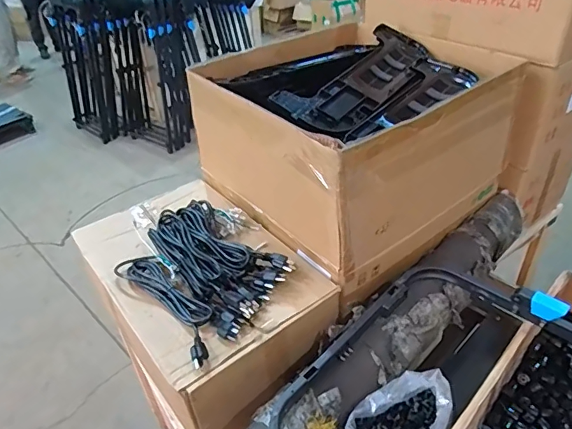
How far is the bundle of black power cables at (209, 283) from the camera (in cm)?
91.4
